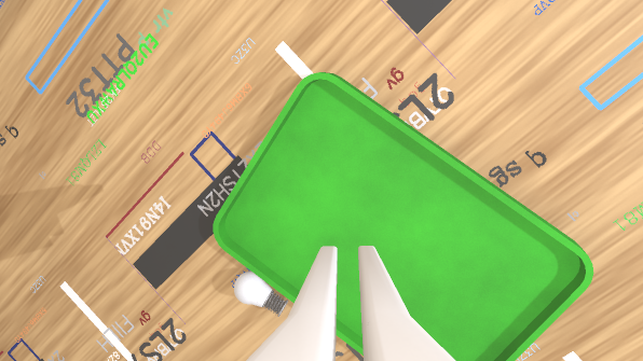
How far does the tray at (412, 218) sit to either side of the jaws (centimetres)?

4.5 centimetres right

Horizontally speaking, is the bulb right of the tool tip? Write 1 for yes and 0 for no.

0

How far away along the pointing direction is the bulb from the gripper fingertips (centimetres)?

roughly 12.6 centimetres

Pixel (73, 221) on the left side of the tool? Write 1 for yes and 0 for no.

1

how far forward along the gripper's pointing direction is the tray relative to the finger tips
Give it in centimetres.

roughly 13.2 centimetres

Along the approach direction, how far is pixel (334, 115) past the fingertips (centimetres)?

roughly 15.5 centimetres

